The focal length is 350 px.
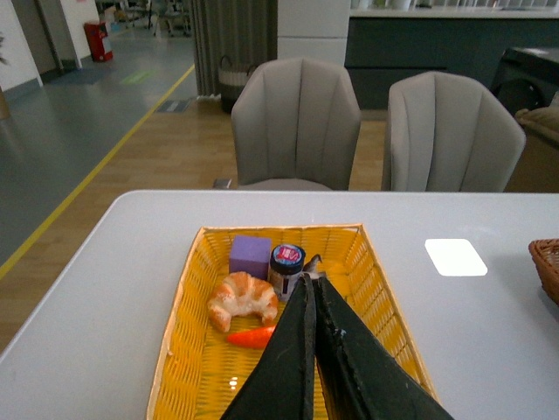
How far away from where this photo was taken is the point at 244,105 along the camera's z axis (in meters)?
1.16

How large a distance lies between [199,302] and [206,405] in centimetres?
13.9

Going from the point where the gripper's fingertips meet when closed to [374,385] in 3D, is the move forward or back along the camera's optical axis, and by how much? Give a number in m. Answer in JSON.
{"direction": "back", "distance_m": 0.041}

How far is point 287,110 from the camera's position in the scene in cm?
121.6

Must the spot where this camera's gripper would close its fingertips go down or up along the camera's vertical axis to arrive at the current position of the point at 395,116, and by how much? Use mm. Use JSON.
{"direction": "up", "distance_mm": 318}

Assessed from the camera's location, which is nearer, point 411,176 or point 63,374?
point 63,374

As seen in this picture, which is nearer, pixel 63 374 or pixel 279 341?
pixel 279 341

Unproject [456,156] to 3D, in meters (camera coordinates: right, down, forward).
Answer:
(0.598, -0.197, 1.167)

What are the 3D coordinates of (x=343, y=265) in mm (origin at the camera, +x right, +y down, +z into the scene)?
(107, 84, 579)

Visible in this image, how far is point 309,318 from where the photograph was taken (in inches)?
3.11

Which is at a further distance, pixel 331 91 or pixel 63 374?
pixel 331 91

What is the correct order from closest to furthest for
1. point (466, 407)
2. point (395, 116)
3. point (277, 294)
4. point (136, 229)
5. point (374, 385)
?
point (374, 385) < point (466, 407) < point (277, 294) < point (136, 229) < point (395, 116)

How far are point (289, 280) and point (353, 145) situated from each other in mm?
818

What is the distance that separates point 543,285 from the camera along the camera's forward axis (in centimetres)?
54.6

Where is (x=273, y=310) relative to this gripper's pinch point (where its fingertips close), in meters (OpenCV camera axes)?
(-0.016, 0.107, 0.368)

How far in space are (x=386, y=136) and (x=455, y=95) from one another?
26.9cm

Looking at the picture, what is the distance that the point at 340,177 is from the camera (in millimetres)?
1279

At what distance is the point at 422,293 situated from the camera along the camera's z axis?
1.805ft

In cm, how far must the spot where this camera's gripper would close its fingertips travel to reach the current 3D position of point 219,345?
38.9

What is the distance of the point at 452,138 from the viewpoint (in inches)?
44.93

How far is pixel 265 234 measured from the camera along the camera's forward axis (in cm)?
57.4

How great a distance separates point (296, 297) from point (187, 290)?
1.334 feet

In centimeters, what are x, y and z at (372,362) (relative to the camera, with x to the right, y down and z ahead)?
(1.8, 2.8, 6.6)

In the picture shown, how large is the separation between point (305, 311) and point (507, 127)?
1.27 meters

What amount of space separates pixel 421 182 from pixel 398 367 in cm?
122.7

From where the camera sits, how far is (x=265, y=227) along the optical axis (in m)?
0.57

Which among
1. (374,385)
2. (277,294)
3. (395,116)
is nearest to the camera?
(374,385)
